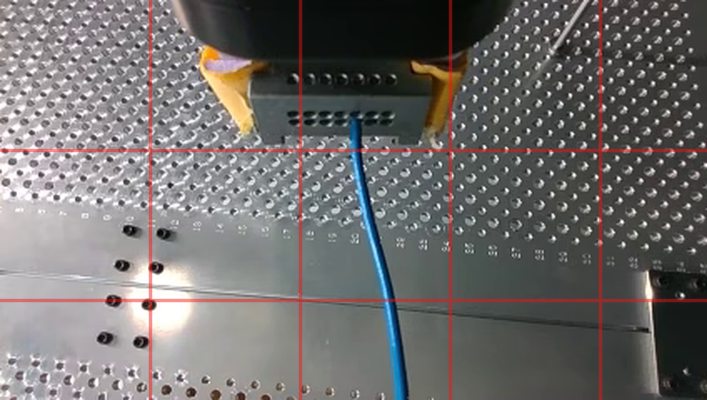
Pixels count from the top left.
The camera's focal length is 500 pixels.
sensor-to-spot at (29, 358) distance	16.1 inches
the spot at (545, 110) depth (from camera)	18.7 inches
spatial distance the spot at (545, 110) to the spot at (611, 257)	5.7 inches
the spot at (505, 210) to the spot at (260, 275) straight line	8.8 inches
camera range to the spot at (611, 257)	17.1 inches
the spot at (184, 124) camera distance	18.7 inches
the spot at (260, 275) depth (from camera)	16.9 inches
